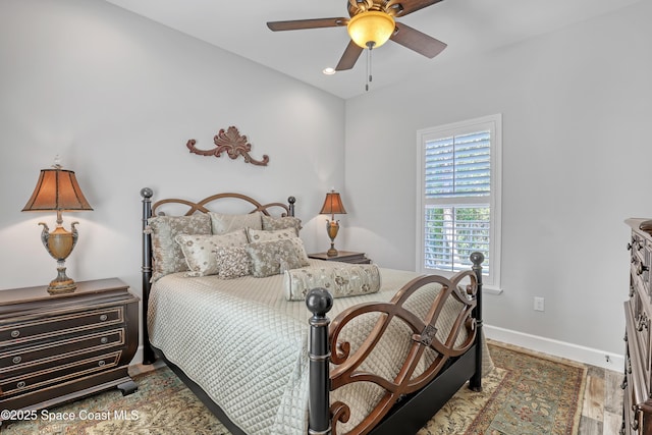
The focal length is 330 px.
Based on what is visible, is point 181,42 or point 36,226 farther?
point 181,42

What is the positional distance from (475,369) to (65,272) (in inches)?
117

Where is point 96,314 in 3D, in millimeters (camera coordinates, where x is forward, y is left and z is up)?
(2186, 1515, -638)

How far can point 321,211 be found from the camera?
421 centimetres

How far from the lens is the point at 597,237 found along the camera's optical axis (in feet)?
9.07

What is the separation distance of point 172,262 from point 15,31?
1926mm

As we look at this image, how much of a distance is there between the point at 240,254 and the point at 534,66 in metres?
3.13

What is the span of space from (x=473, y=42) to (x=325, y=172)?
2.19 metres

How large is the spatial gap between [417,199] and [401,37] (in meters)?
2.02

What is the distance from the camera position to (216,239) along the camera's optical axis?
2.77 metres

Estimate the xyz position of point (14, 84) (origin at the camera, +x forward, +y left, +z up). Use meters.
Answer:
(2.29, 2.15, 0.92)

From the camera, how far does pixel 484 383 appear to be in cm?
246

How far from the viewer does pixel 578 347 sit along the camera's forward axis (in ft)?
9.36

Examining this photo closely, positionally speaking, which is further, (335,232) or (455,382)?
(335,232)

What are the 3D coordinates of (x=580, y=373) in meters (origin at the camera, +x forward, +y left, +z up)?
(2.61, -2.00, -1.23)

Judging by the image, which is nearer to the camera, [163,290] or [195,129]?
[163,290]

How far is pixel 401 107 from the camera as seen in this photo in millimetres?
4055

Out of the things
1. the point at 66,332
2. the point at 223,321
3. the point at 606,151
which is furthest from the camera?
the point at 606,151

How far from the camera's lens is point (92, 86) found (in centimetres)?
260

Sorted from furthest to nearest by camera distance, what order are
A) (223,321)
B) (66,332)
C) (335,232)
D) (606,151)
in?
1. (335,232)
2. (606,151)
3. (66,332)
4. (223,321)

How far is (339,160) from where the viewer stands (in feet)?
15.3

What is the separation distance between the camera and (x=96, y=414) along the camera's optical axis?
2123 mm

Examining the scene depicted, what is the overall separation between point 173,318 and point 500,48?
3751 millimetres
